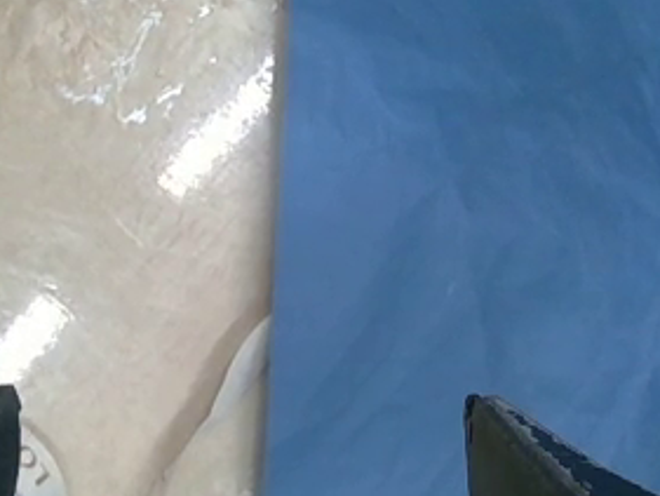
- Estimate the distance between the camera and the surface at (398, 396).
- 37.8 cm
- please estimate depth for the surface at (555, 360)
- 39.7 cm
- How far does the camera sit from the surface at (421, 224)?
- 38.6 cm
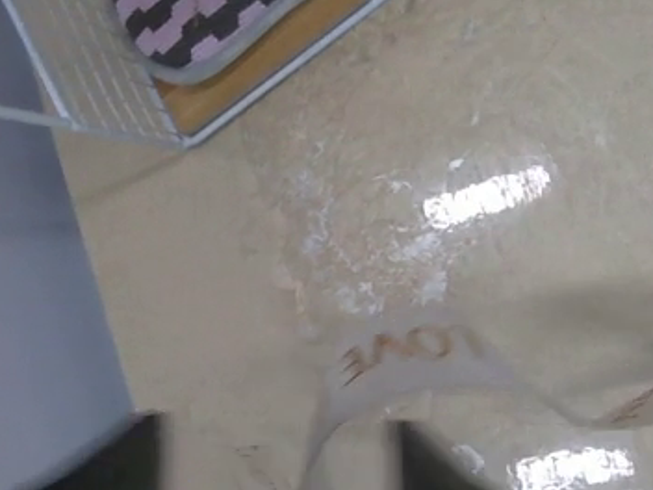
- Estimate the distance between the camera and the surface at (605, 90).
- 27.9 cm
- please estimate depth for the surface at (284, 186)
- 33.2 cm
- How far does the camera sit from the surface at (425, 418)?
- 30.9 cm
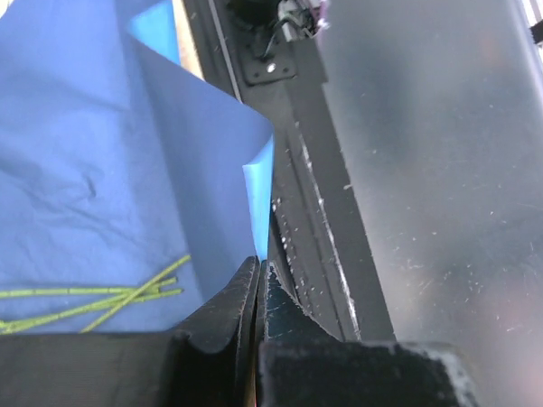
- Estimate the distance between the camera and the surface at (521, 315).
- 49.3 cm
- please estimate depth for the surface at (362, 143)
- 47.7 cm
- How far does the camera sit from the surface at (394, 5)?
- 52.3 cm
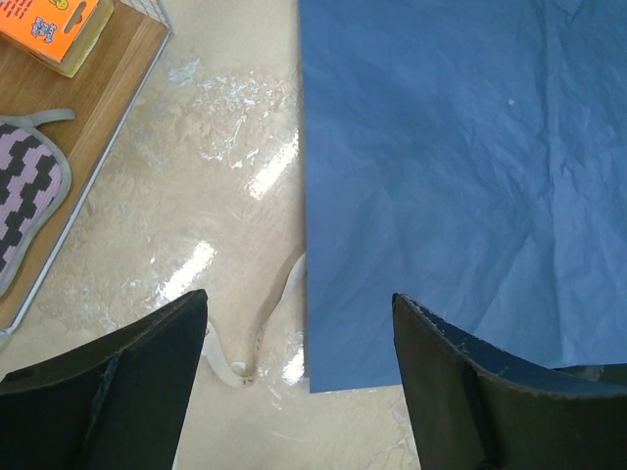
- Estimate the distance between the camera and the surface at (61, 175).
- 30.2 cm
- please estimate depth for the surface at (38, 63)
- 31.1 cm
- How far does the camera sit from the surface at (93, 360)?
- 8.1 cm
